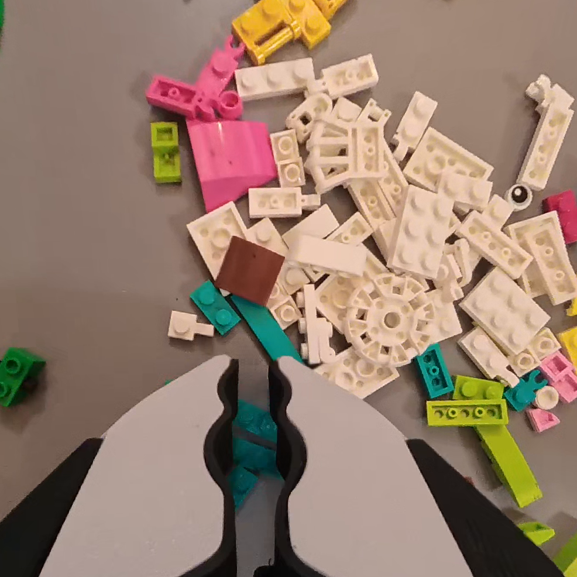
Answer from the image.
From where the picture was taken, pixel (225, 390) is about eleven centimetres away.
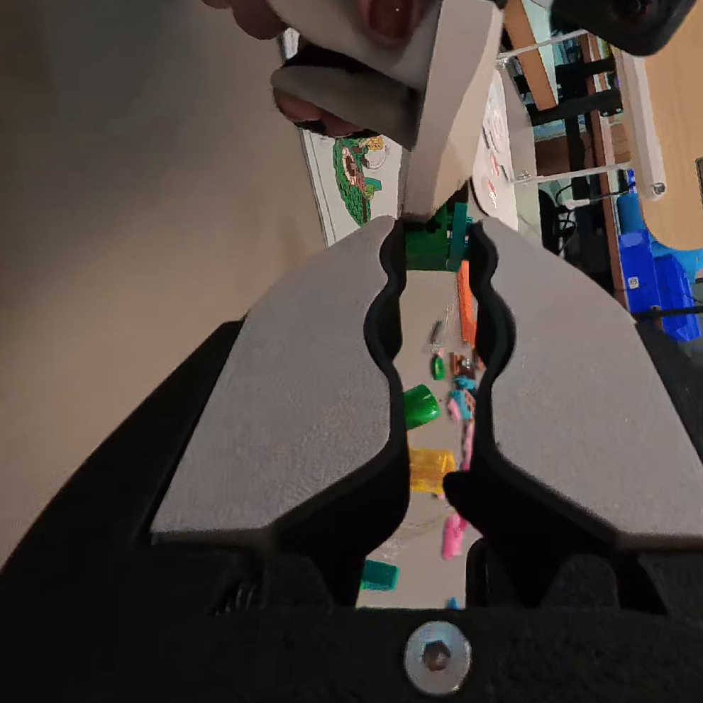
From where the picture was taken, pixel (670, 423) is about seven centimetres away.
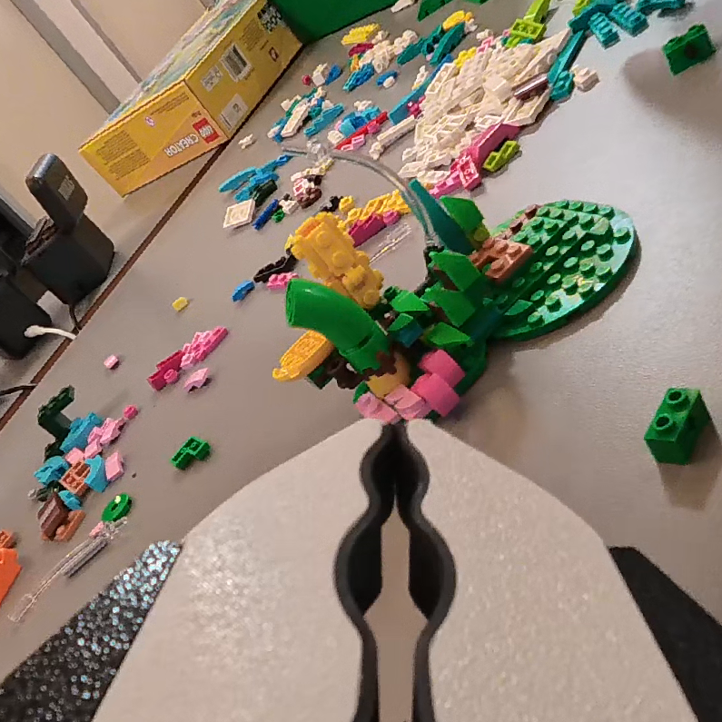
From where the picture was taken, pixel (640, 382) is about twenty centimetres away.
